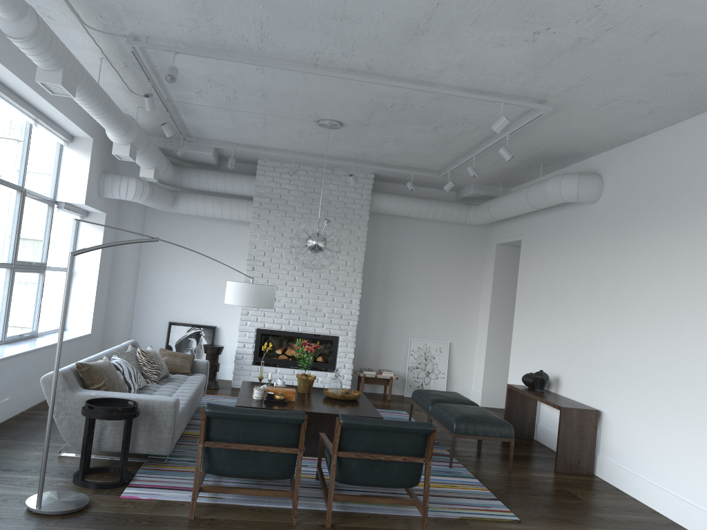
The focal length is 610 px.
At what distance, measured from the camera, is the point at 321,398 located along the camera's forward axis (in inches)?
239

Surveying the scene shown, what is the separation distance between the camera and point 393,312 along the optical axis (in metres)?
9.39

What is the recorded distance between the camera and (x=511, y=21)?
12.2ft

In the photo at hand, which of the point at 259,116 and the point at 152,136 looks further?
the point at 152,136

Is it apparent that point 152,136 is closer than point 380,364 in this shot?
Yes

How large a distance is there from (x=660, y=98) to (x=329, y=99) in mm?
2754

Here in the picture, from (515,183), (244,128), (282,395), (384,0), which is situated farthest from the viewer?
(515,183)

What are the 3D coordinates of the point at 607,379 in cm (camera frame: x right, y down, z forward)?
(243, 110, 585)

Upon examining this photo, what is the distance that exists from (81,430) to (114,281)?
4.47m

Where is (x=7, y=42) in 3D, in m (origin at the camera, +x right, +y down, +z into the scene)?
(-2.68, -1.73, 4.75)

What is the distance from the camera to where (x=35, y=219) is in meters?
31.5

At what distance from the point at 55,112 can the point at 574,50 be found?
15.9 ft

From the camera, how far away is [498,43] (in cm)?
405

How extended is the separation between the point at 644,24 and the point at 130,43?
3516mm

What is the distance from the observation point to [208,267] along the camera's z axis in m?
9.04

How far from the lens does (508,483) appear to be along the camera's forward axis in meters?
5.25

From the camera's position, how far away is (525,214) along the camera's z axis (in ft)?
27.0

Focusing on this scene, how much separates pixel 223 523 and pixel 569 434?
3.52 meters

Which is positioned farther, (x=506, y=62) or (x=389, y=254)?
(x=389, y=254)

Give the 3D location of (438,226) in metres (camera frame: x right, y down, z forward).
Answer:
(1.33, -0.60, 9.53)

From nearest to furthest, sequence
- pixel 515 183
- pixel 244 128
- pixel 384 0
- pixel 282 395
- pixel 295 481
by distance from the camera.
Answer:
1. pixel 384 0
2. pixel 295 481
3. pixel 282 395
4. pixel 244 128
5. pixel 515 183

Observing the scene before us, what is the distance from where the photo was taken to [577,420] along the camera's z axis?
19.1 ft

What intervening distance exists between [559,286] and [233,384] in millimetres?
4491
